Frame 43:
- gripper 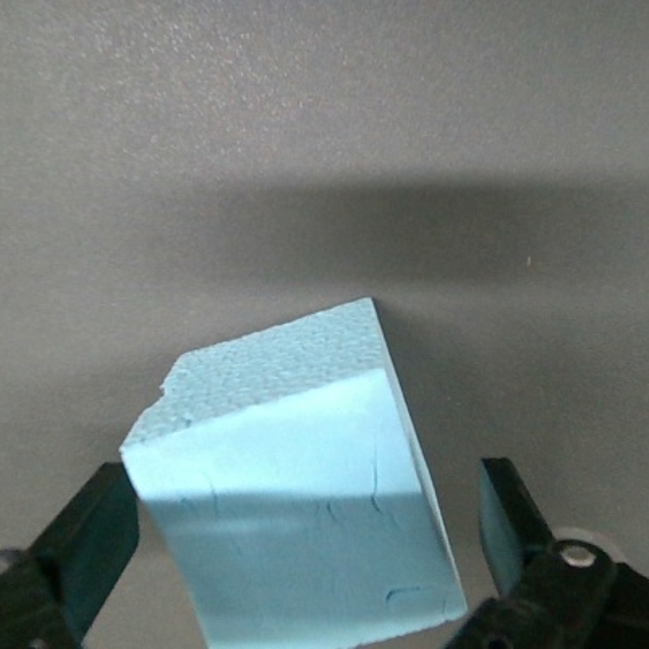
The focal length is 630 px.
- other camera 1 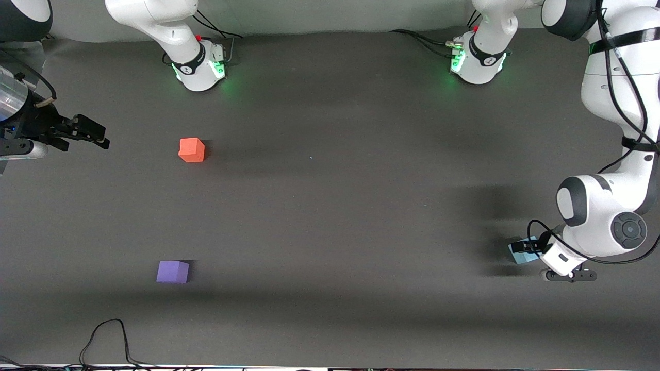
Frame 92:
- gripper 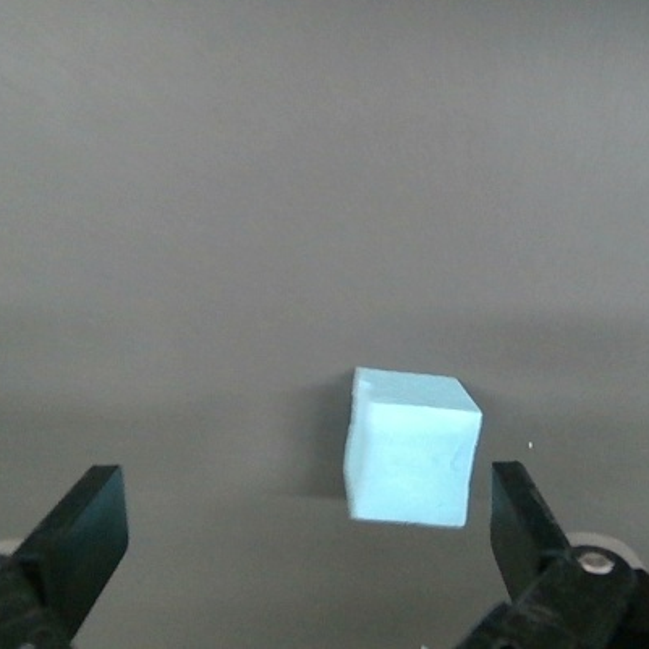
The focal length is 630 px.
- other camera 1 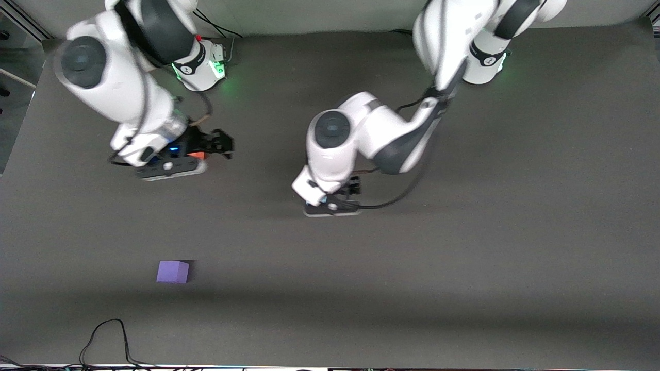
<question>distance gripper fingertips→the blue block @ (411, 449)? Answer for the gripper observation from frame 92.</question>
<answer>around 146 mm</answer>
